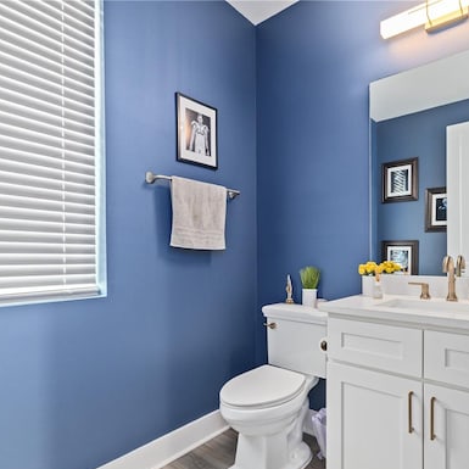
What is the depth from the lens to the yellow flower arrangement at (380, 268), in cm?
180.0
